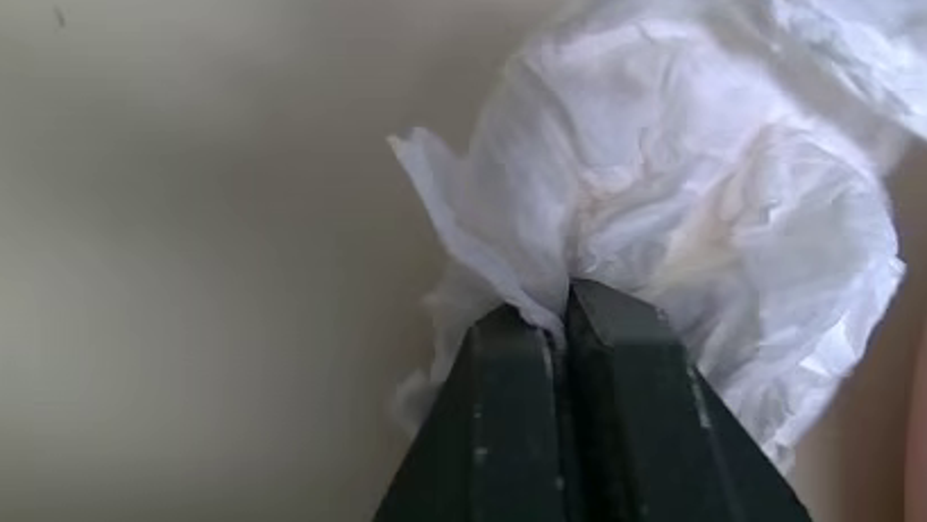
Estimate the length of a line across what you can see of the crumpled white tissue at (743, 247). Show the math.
Actual size ≈ 5.2 cm
Edges: (558, 16), (846, 375)
Size in the image = sqrt((846 - 558)^2 + (375 - 16)^2) = 460 px
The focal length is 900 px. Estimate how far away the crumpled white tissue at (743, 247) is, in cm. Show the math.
Distance = focal length * actual size / size in the image = 900 * 5.2 / 460 = 10.2 cm
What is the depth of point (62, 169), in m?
0.104
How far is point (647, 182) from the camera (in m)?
0.101
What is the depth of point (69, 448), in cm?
9.1
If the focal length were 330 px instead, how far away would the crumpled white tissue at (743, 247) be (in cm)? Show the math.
Distance = focal length * actual size / size in the image = 330 * 5.2 / 460 = 3.7 cm
